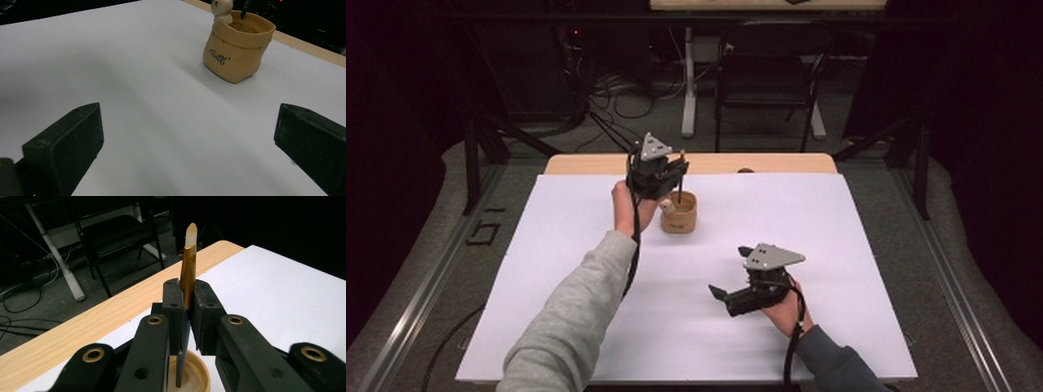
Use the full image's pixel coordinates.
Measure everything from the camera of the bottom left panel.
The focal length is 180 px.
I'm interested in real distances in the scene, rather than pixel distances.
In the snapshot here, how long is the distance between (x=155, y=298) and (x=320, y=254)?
0.79 m

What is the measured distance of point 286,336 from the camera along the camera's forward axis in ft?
0.95

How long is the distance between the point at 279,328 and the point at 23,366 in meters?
0.44

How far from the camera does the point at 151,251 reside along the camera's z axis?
1.63 meters

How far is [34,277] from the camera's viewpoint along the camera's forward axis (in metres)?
1.53

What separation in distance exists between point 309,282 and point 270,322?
0.517 feet

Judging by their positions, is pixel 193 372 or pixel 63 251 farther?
pixel 63 251

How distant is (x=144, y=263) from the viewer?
1.55 m

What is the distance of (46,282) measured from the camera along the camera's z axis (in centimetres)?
147.6

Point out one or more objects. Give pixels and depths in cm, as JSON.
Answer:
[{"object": "pot", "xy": [196, 375], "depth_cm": 20.9}]

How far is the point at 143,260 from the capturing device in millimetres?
1586

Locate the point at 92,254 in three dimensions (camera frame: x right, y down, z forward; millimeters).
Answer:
(-452, -223, 992)

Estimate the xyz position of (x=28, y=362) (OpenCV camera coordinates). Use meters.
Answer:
(-0.248, 0.117, 0.303)

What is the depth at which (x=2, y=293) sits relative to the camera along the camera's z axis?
1.39 metres

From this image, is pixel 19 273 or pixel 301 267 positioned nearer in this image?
pixel 301 267

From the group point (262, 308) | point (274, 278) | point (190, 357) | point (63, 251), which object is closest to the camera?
point (190, 357)

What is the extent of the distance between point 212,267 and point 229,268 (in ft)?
0.13

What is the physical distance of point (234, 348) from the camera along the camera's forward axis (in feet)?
0.20
